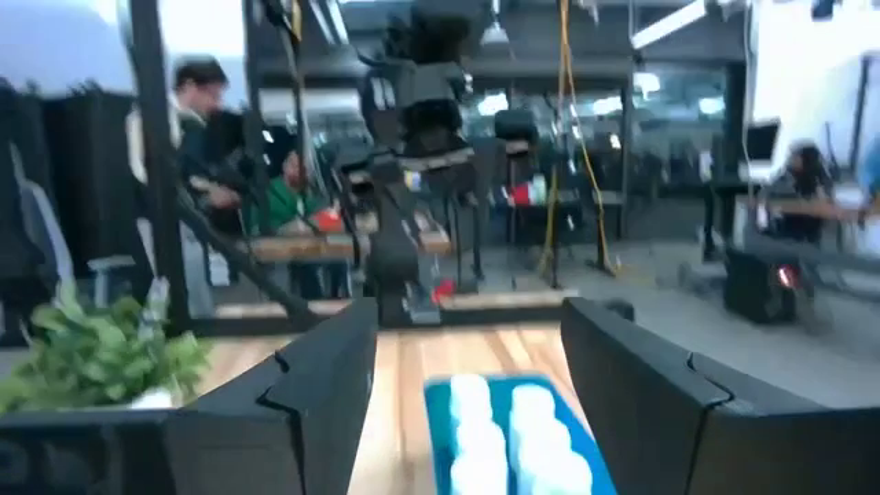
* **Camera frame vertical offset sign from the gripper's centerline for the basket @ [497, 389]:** Down.
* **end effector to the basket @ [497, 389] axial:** 27.2 centimeters.
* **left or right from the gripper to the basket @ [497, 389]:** Right.
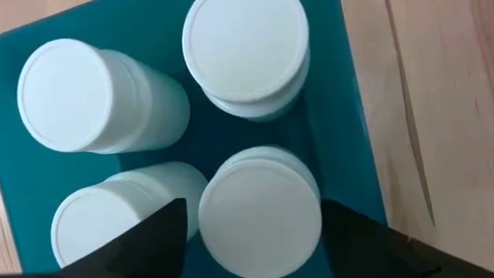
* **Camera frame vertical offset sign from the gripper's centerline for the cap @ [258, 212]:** Up.
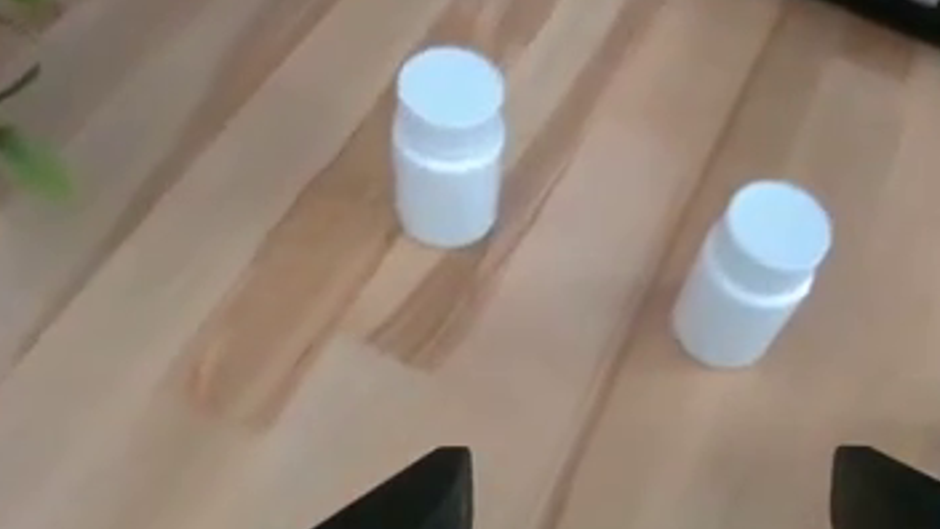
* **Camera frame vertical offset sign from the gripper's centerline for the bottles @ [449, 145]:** Up.
